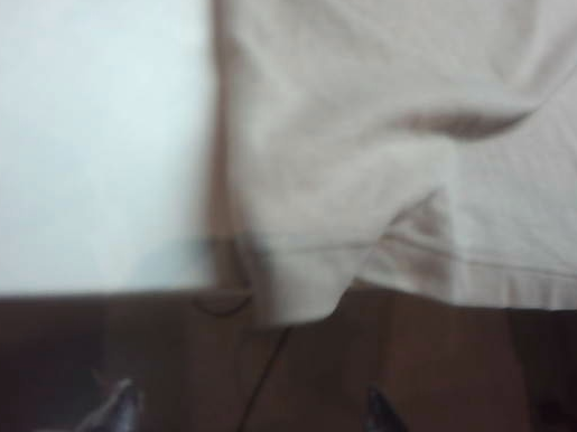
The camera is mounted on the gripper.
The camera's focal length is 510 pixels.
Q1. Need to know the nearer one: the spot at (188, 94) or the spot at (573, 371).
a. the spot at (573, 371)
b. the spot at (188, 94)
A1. b.

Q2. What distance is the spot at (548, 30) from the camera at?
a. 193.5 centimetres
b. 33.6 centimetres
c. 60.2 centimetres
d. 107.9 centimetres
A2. b.

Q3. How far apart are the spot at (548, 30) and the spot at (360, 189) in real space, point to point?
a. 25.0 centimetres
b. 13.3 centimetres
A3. a.

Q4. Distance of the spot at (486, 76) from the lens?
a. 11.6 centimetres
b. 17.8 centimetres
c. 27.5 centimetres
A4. c.

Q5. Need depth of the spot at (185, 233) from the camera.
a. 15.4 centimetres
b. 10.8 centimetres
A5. a.

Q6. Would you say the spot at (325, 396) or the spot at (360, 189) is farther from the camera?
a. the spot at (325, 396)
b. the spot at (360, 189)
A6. a.

